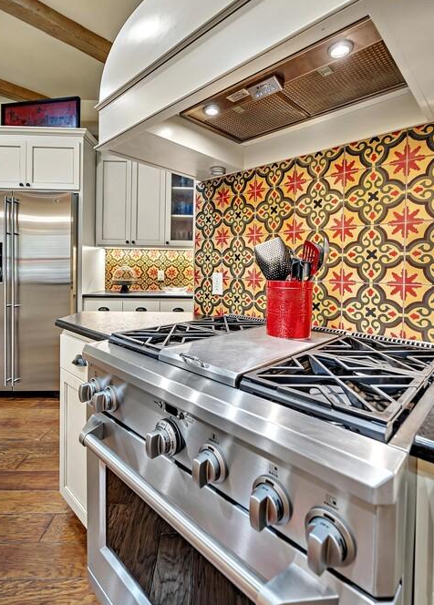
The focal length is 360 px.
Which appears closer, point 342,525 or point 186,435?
point 342,525

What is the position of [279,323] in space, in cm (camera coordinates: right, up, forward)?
(19, -7, 111)

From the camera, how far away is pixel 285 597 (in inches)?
18.8

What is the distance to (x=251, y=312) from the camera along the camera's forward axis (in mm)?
1541

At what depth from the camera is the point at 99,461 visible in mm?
1010

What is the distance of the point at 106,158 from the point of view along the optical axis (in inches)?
137

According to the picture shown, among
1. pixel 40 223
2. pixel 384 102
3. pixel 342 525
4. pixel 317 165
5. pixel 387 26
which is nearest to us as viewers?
pixel 342 525

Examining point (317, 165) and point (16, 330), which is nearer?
point (317, 165)

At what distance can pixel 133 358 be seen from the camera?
0.92 m

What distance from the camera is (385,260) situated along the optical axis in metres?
1.14

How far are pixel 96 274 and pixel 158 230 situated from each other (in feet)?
2.54

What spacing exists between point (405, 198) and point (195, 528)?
3.45ft

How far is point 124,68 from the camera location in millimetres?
1113

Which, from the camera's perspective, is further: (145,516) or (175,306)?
(175,306)

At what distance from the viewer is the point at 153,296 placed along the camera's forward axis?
3194 millimetres

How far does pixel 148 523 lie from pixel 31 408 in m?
2.49

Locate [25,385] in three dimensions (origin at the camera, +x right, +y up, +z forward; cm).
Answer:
(-167, -73, 312)

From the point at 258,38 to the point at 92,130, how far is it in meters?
3.75

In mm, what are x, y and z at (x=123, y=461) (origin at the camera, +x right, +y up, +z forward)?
(-235, -400, 904)

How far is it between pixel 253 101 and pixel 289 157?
32 cm

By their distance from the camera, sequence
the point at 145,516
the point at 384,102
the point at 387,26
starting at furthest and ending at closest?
the point at 384,102 → the point at 145,516 → the point at 387,26

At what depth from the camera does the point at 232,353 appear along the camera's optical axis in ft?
2.93

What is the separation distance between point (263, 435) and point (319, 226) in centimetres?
95
